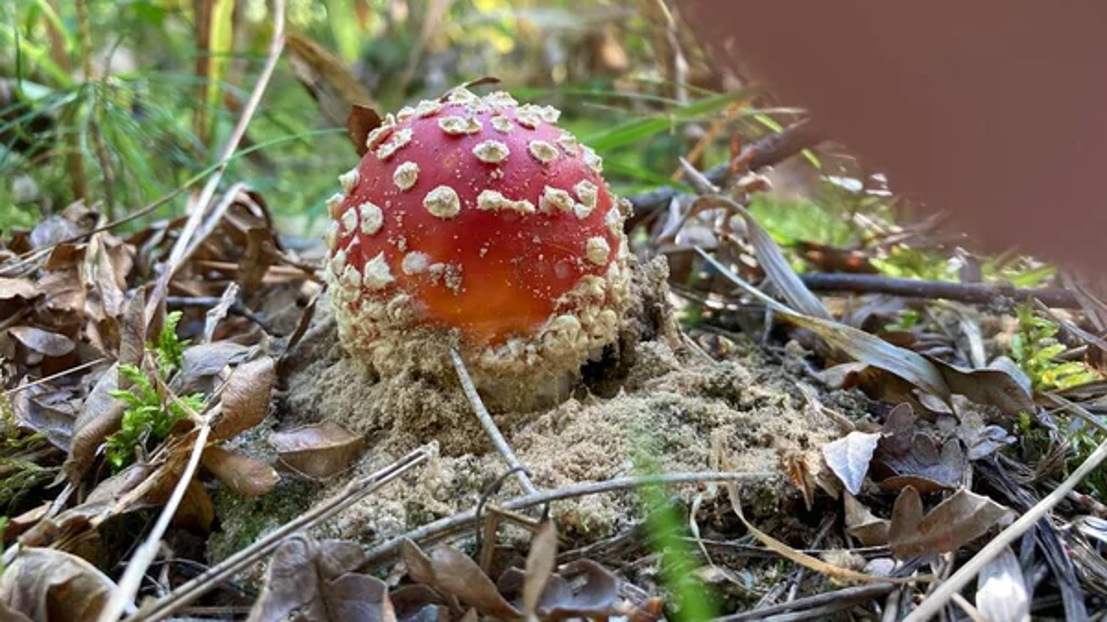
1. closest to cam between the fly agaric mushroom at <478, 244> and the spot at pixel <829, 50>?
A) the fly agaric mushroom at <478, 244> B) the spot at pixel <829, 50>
B
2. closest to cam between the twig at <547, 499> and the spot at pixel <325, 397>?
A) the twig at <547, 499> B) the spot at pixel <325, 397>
A
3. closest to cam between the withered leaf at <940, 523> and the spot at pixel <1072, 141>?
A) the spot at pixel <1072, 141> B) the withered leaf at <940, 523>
A
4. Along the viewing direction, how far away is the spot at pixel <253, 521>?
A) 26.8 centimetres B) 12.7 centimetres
A
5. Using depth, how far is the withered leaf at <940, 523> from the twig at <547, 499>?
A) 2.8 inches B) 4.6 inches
A
